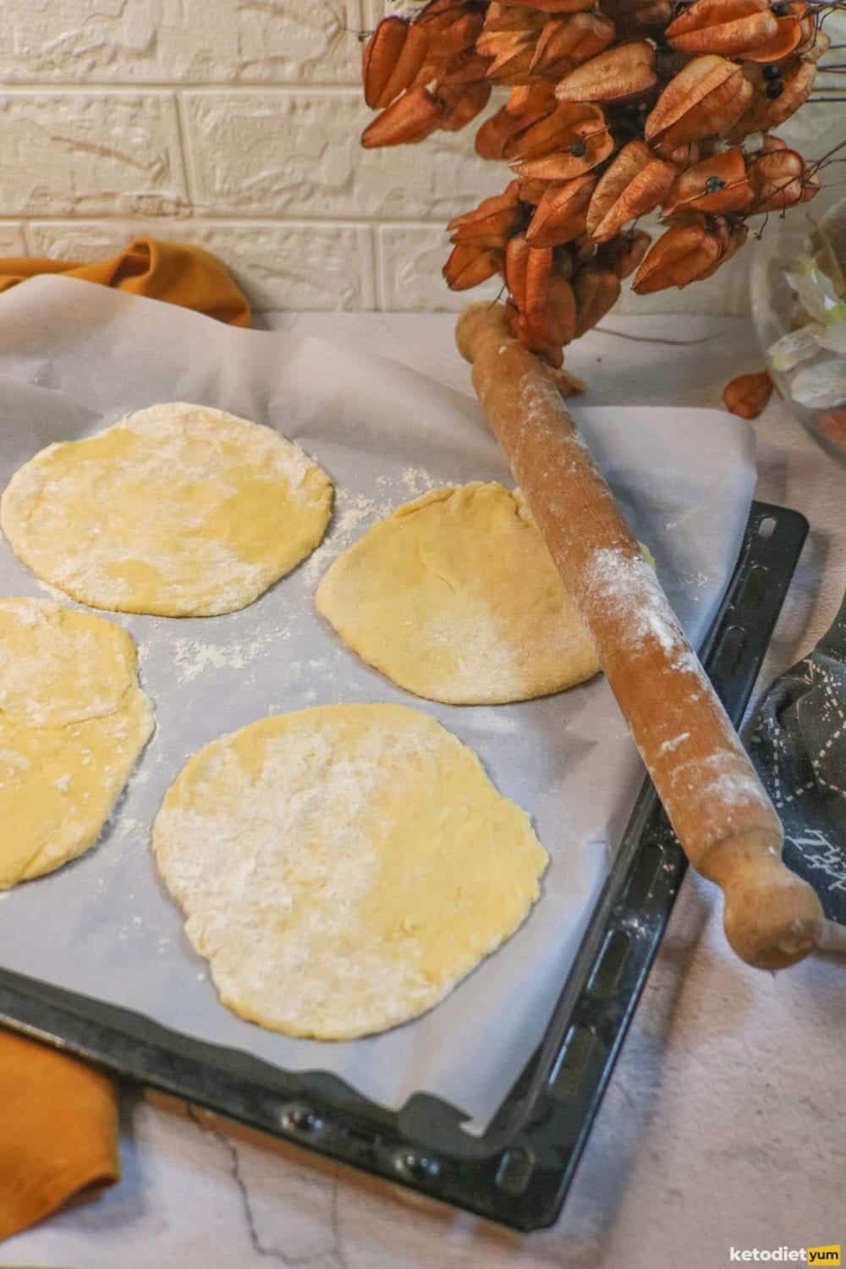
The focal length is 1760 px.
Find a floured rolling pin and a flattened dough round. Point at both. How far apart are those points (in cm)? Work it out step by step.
Floured rolling pin: at (643, 655), depth ~ 75.9 cm
Flattened dough round: at (344, 865), depth ~ 74.0 cm
Gap across the image ~ 15.6 cm
Depth gap = 75.9 - 74.0 = 1.9 cm
Distance = sqrt(gap across the image**2 + depth gap**2) = sqrt(15.6**2 + 1.9**2) = 15.7 cm
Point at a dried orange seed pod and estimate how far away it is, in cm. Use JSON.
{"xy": [392, 60], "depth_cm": 84.5}
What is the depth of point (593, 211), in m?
0.829
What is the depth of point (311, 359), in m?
0.980
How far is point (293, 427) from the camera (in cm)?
98.0
